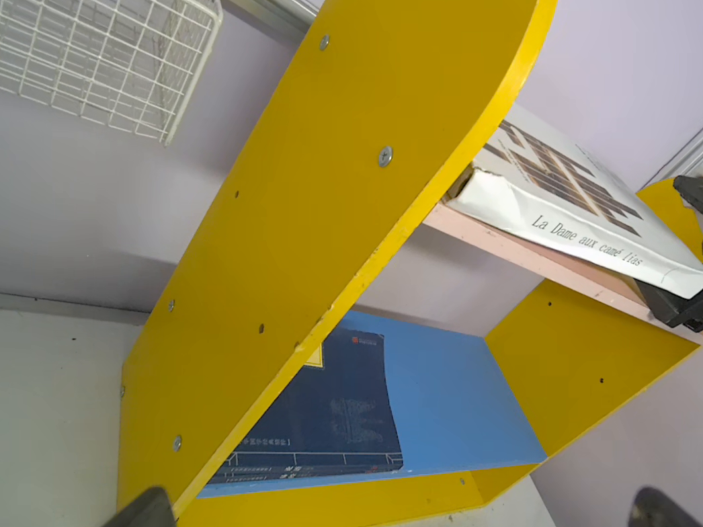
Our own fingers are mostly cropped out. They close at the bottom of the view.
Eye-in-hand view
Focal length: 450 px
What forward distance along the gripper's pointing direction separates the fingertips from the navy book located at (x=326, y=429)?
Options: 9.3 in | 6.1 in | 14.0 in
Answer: 9.3 in
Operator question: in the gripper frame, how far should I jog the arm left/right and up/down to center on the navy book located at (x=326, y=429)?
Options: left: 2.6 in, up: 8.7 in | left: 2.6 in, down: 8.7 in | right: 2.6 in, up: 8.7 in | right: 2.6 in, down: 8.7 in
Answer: left: 2.6 in, down: 8.7 in
